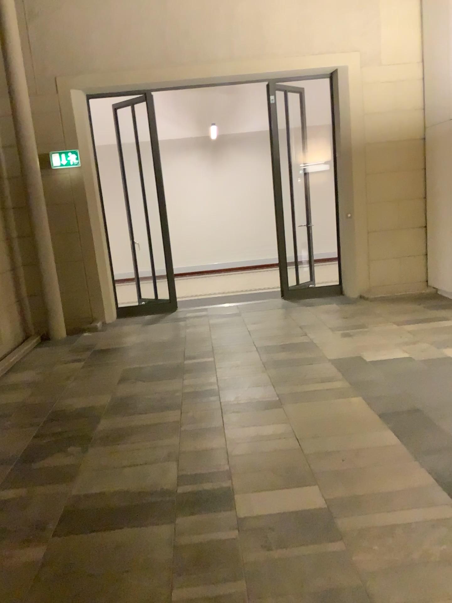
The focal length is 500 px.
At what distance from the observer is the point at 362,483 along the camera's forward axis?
2.64 m

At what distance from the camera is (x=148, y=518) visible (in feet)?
8.22

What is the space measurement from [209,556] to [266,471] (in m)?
0.74

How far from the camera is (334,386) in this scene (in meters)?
4.01

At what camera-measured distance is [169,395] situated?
13.4 feet

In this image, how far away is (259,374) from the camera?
4406 mm

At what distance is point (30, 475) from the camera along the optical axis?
3021 mm

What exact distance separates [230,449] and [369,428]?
3.00ft

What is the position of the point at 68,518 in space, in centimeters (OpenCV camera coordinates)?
(-80, 114, 256)

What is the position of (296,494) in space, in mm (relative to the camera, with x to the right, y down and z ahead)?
(371, 1035, 2592)

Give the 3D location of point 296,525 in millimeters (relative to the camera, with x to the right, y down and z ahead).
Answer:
(336, 1079, 2344)

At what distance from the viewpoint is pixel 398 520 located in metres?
2.31

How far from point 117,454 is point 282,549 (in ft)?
4.48

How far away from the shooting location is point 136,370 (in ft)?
15.6

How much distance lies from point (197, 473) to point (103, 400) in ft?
4.86

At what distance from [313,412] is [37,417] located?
2.12m

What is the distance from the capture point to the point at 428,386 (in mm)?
3799
